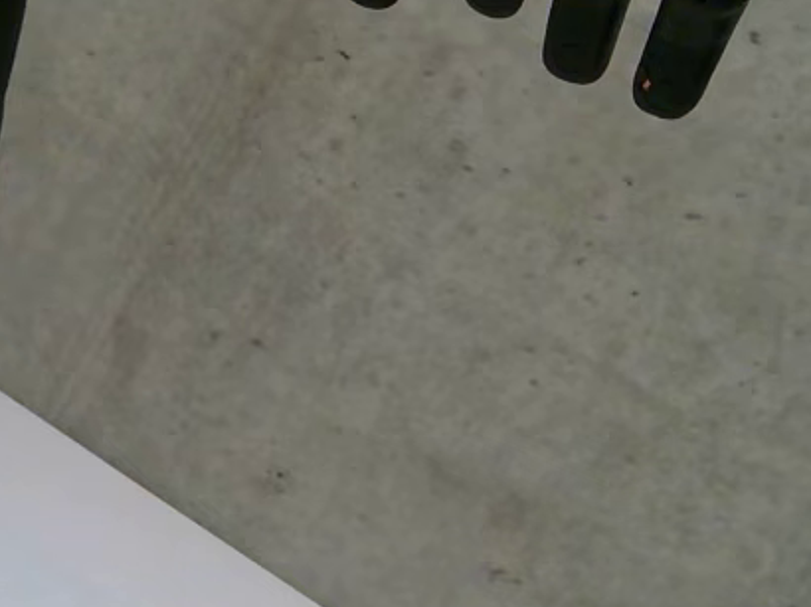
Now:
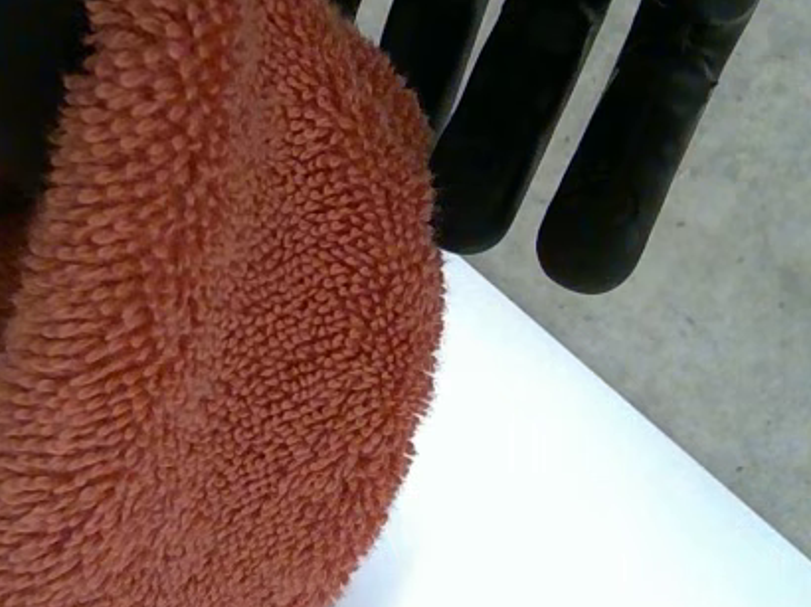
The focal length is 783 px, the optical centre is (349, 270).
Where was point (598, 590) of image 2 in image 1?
out of view
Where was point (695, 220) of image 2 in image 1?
[350, 425]
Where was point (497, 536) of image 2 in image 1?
out of view
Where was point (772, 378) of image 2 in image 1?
[439, 559]
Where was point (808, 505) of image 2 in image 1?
out of view
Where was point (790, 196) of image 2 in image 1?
[421, 394]
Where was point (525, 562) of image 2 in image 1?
out of view
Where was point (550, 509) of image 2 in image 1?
out of view
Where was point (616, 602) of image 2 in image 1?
out of view
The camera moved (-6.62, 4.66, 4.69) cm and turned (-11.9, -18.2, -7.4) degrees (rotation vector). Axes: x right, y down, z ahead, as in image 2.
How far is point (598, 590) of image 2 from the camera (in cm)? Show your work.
Match in image 1: out of view, so can't triangulate
Depth ≈ 39.6 cm
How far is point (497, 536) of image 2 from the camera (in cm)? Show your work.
Match in image 1: out of view, so can't triangulate
Depth ≈ 38.5 cm
